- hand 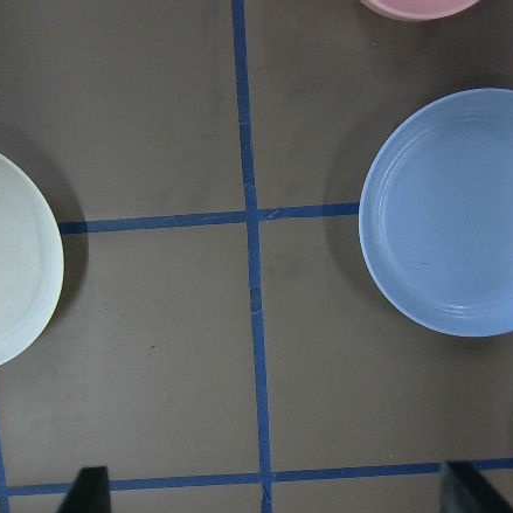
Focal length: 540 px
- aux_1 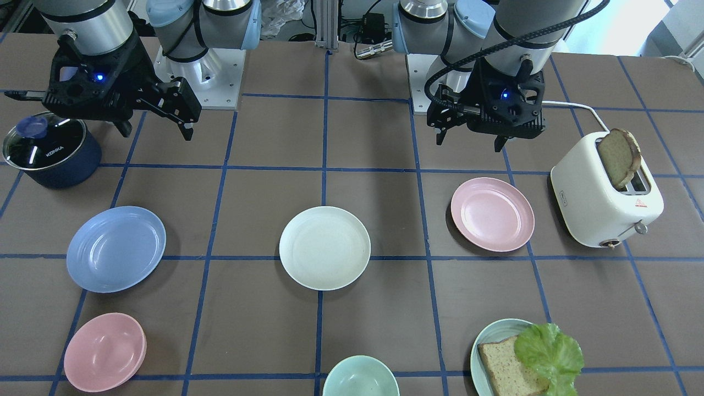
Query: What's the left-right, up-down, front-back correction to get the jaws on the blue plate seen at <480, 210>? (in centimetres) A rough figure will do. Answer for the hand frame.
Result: right 20 centimeters; up 9 centimeters; forward 31 centimeters
